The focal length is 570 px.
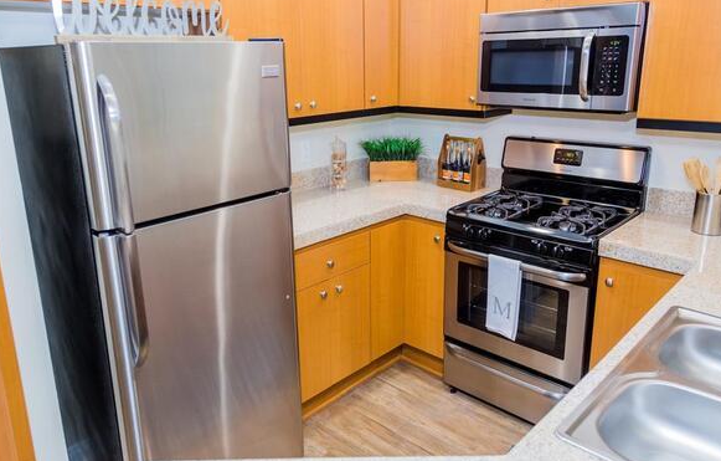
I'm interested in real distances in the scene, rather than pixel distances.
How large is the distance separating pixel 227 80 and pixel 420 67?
1.43 metres

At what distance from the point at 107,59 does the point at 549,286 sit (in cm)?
179

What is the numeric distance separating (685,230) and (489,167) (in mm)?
1050

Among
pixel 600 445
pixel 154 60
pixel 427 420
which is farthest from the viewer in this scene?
pixel 427 420

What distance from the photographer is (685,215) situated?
2.45m

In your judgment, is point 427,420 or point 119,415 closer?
point 119,415

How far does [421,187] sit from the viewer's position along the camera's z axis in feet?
10.1

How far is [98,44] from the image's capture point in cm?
142

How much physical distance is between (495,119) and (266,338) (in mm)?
1737

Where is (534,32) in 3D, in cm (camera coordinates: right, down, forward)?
(73, -83, 239)

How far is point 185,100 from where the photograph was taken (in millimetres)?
1621

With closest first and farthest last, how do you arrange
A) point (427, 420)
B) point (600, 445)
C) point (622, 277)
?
point (600, 445) → point (622, 277) → point (427, 420)

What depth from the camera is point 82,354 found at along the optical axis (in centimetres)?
175

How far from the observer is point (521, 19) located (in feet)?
7.95

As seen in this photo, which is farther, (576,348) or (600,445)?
(576,348)

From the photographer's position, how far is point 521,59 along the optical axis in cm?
248

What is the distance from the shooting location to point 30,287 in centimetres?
178

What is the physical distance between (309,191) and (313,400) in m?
1.05

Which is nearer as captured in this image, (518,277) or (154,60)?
(154,60)

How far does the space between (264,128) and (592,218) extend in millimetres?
1454

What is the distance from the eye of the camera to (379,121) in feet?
11.0

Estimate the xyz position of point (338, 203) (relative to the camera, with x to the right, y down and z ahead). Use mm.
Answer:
(-109, -134, 2788)

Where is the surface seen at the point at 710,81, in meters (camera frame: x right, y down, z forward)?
(1.23, -0.53, 2.01)
